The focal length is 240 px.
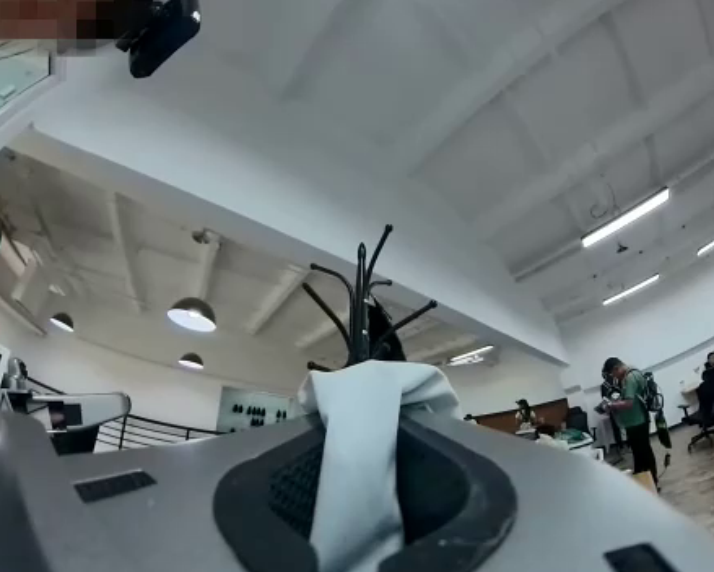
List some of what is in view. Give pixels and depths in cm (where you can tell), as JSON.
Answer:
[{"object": "grey cloth", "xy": [348, 470]}, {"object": "coat rack", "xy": [368, 304], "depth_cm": 69.7}]

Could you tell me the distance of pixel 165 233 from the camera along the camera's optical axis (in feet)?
10.450

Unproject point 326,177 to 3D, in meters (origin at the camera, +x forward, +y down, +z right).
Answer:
(1.795, -0.829, -0.244)

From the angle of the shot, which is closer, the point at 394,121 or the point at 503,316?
the point at 394,121

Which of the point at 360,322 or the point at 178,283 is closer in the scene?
the point at 360,322

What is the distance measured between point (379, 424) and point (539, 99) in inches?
122.18

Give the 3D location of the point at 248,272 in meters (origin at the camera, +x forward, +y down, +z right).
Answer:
(4.225, -0.244, -1.947)

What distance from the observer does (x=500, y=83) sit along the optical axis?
1.611 meters

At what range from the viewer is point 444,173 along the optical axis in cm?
261.0

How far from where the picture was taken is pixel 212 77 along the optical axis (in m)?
1.478

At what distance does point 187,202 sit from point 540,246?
4.406 meters

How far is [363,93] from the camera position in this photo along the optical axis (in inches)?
76.45

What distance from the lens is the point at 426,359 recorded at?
6362 mm

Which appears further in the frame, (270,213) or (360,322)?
(270,213)

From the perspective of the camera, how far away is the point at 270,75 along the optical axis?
5.606 ft

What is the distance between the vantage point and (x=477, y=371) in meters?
5.753

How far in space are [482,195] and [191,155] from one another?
306.4 cm

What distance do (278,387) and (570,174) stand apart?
7.254 metres
